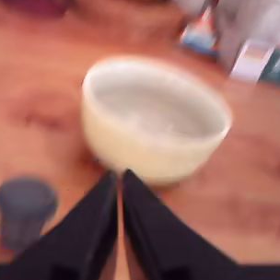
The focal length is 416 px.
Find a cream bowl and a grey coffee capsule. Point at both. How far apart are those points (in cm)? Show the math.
Cream bowl: pixel (154, 118), depth ≈ 38.7 cm
Grey coffee capsule: pixel (26, 210), depth ≈ 22.2 cm
Difference across the image ≈ 9.6 cm
Depth difference = 38.7 − 22.2 = 16.5 cm
Total distance = √(difference across the image² + depth difference²) = √(9.6² + 16.5²) = 19.1 cm
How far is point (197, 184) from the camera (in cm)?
35.1
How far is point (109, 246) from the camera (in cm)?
10.9
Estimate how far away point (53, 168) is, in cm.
32.2
